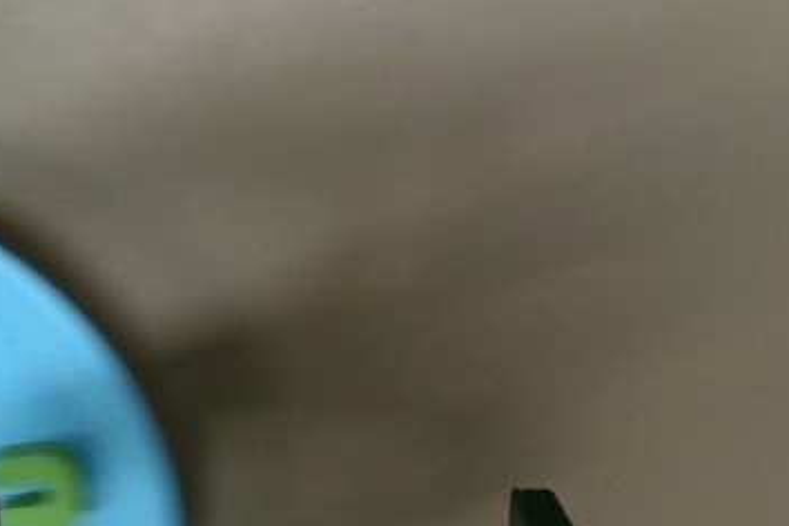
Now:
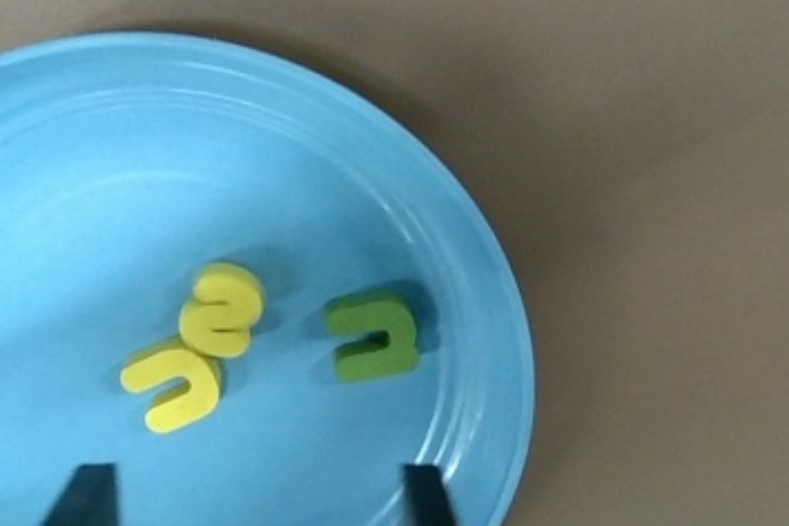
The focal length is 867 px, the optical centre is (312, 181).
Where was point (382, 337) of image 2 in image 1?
[41, 493]
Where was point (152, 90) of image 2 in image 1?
out of view
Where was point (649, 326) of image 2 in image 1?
[334, 499]
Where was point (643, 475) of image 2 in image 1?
out of view
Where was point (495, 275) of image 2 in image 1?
[146, 438]
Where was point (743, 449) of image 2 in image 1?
out of view
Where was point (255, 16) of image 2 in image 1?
out of view
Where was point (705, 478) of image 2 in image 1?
out of view
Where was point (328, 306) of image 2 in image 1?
out of view
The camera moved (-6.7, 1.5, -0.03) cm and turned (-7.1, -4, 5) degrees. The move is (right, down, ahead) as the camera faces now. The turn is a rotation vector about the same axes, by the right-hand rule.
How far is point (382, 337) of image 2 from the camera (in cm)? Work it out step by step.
Match in image 1: (41, 493)
Lens distortion: small
With the camera's turn undone = (41, 493) rotated by (7.1, 4, -5) degrees = (137, 390)
Parallax in x = 137 − 382 = -245 px
Pixels from centre = 137 − 312 = -175 px
Depth = (focal length × move right − pixels from centre × move ahead) ÷ parallax = (867 × (-6.7) − (-175) × (-0.03)) ÷ (-245) = (-5808.9 − 5.25) ÷ (-245) = -5814.15 ÷ (-245) = 23.7 cm
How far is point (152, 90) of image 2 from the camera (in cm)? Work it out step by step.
Match in image 1: out of view, so can't triangulate
Estimated depth ≈ 21.4 cm
